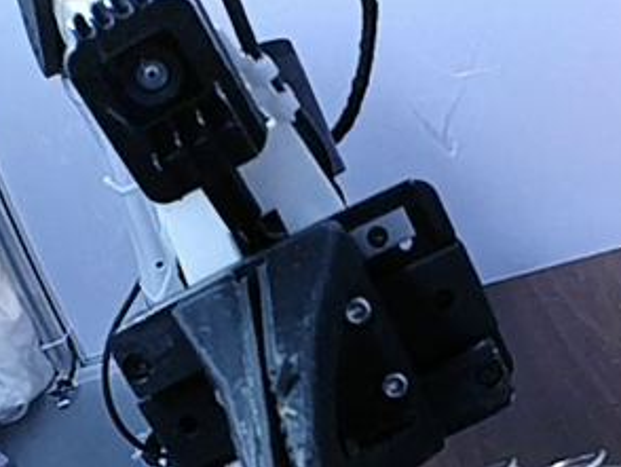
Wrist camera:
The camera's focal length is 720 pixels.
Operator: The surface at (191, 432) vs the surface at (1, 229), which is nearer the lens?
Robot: The surface at (191, 432).
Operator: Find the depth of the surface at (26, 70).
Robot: 73.4 cm.
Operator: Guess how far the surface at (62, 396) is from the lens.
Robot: 79.2 cm.
